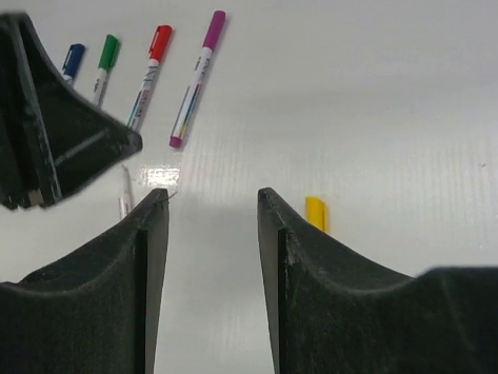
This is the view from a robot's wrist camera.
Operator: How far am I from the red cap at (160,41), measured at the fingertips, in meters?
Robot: 0.295m in a straight line.
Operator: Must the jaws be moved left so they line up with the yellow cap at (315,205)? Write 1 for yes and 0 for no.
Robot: 0
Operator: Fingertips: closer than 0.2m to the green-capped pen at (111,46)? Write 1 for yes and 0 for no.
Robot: 0
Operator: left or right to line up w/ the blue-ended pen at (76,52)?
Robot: Should be left.
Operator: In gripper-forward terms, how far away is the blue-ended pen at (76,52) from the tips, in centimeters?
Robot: I'd say 28.8cm.
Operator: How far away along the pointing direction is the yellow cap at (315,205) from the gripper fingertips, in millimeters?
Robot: About 73mm.
